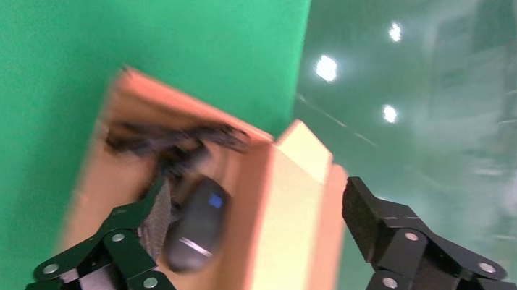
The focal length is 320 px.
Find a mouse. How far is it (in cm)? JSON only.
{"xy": [192, 240], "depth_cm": 35.0}
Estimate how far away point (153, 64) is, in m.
0.34
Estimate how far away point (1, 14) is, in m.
0.27
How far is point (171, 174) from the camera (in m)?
0.34
